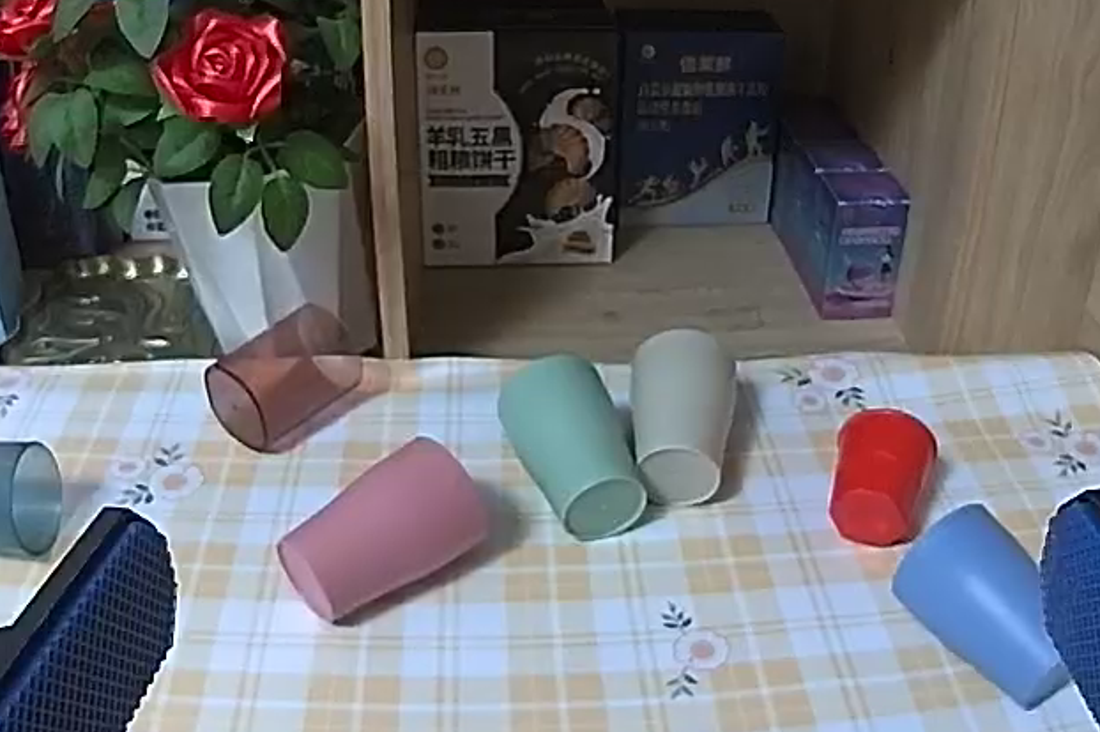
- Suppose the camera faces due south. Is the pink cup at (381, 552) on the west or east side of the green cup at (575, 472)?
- east
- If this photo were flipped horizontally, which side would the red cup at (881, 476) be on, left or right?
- left
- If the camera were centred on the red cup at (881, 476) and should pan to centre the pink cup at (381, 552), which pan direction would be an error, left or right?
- right
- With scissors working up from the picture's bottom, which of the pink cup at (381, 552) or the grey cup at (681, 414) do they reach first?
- the pink cup
